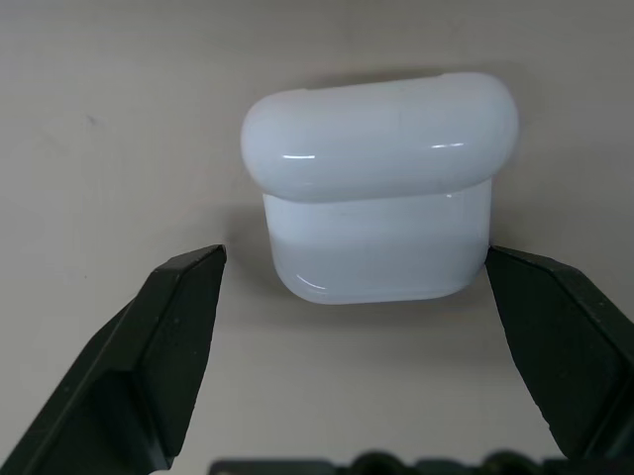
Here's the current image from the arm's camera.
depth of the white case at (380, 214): 8.2 cm
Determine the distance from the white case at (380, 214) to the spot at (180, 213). 5.1 cm
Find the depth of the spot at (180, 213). 10.0 cm
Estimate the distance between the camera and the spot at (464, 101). 6.7 cm
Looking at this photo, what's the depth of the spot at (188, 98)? 8.9 cm
